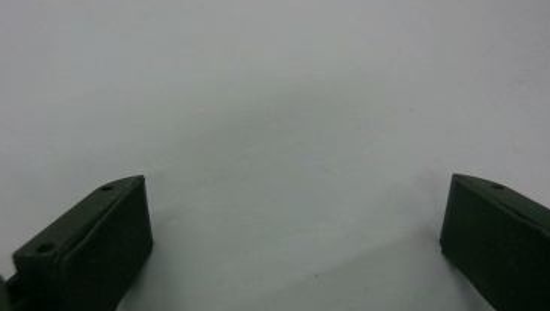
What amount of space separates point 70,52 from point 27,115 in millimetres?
33

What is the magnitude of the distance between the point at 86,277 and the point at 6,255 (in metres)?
0.06

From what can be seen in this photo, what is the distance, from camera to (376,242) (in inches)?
4.06

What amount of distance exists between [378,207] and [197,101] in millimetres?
77

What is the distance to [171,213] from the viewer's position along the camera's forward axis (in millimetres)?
106

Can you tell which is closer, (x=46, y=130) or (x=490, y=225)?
(x=490, y=225)

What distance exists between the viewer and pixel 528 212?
0.06m

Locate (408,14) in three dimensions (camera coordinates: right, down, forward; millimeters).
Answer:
(63, -66, 156)

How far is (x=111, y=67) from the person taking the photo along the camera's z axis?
0.14m

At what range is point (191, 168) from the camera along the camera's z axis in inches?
4.49

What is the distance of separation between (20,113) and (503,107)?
0.19 metres

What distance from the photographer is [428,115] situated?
0.13m

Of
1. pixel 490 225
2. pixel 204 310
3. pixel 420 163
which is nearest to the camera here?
pixel 490 225

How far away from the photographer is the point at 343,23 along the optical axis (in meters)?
0.15

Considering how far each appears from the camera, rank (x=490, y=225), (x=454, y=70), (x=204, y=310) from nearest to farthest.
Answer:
(x=490, y=225) < (x=204, y=310) < (x=454, y=70)

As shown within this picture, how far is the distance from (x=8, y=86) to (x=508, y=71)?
20.5 cm

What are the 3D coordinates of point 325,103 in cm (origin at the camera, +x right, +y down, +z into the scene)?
(2.0, -2.0, 12.9)

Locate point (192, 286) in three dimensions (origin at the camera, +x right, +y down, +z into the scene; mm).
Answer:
(-24, 39, 96)

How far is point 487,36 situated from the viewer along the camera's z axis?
0.493ft

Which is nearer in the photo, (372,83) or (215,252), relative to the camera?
(215,252)

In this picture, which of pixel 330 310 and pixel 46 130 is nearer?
pixel 330 310

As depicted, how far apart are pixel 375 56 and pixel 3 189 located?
149mm

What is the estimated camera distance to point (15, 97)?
0.416 ft
